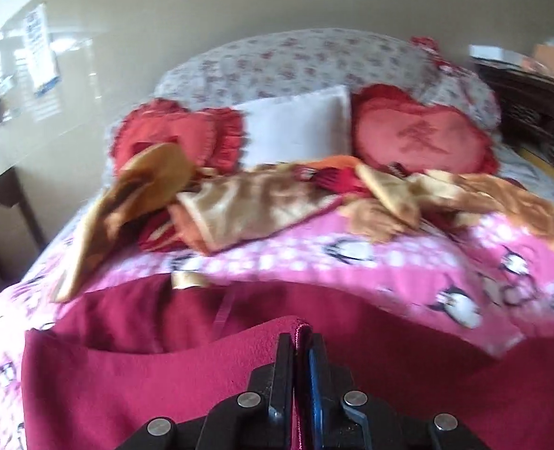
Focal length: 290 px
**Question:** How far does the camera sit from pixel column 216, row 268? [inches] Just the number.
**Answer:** 12.2

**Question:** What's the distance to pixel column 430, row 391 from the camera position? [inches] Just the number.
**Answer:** 6.2

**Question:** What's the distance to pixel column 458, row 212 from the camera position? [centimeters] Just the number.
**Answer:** 39.3

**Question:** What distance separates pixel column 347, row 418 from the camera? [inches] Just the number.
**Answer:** 2.6

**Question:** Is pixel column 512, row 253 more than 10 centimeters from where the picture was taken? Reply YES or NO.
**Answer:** YES

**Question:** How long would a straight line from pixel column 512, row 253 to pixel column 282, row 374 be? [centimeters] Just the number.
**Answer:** 40.0

